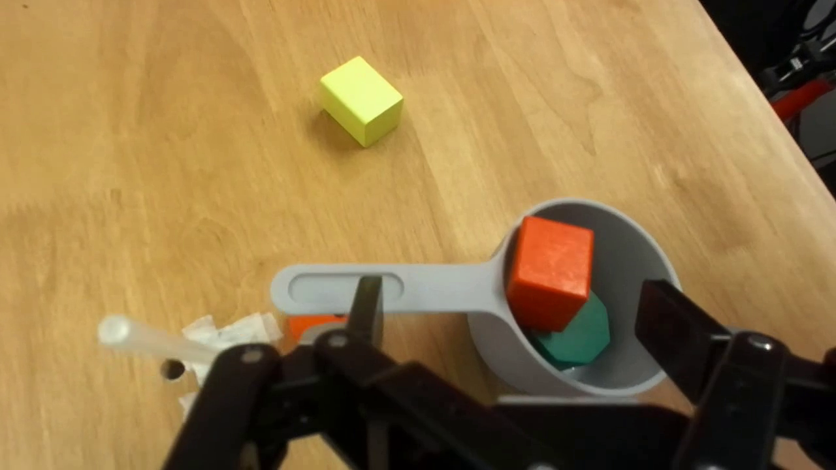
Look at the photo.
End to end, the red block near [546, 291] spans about 4 cm.
